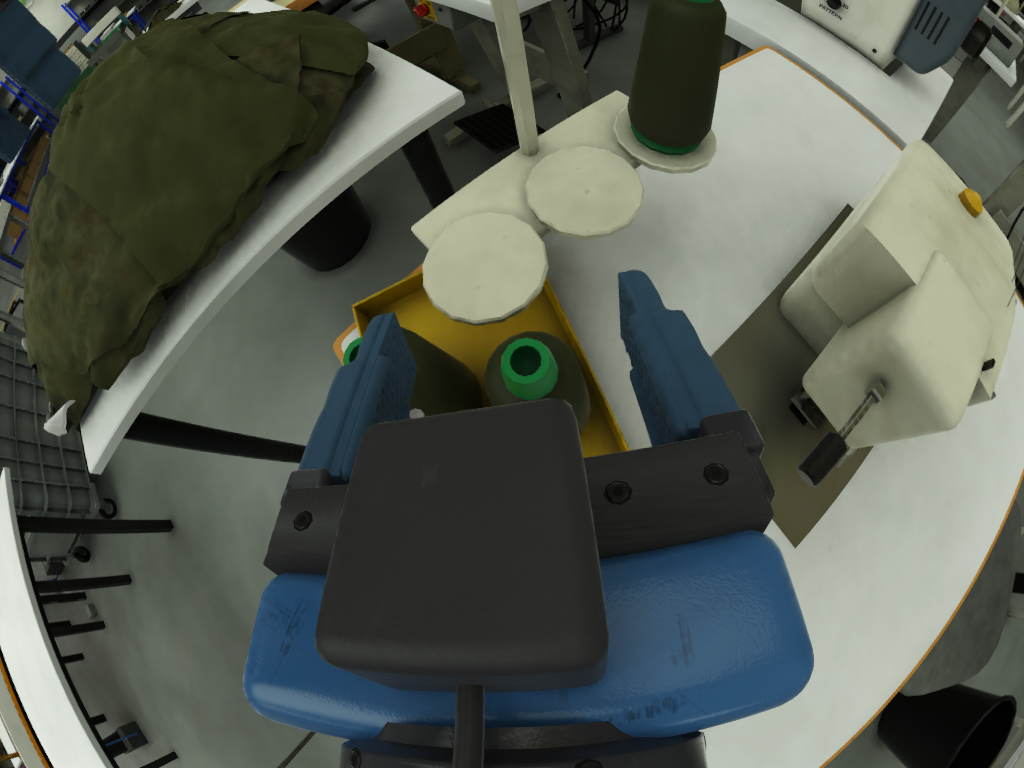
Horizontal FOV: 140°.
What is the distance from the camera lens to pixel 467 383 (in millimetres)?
316

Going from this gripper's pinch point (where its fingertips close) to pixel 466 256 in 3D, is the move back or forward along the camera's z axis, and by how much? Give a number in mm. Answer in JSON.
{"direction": "forward", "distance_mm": 135}

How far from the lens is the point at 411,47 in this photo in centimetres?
122.2

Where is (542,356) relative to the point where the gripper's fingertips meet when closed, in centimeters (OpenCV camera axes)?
(1.6, 1.0, 5.1)

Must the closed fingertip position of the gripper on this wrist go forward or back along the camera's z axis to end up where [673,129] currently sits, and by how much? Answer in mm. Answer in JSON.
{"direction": "forward", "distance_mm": 101}

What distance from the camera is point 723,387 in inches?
3.64

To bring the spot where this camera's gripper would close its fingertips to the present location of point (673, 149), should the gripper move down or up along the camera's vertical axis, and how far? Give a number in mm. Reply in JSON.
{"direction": "up", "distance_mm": 164}

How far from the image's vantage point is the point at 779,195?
14.98 inches

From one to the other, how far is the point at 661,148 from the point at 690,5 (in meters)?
0.130

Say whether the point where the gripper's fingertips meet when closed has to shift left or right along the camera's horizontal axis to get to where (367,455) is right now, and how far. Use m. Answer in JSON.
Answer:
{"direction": "left", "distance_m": 0.019}

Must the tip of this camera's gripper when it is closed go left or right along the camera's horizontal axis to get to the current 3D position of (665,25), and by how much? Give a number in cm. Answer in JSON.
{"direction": "right", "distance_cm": 9.6}

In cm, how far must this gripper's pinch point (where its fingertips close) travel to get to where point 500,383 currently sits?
8.0

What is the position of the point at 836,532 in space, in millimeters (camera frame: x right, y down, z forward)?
(308, 141, 298)

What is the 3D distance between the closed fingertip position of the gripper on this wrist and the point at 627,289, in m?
0.046

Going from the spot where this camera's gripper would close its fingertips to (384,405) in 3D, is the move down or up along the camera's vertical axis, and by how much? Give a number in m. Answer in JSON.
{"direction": "down", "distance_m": 0.030}

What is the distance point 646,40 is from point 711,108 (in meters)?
0.073

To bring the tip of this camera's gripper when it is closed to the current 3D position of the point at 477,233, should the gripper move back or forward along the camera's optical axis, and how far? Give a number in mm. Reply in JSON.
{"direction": "forward", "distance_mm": 138}

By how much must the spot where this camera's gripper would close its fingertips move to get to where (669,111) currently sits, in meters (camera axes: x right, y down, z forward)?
(0.114, -0.172, 0.087)

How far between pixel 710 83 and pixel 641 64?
50 millimetres

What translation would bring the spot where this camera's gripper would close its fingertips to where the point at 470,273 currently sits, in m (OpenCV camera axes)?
(-0.029, -0.054, 0.131)
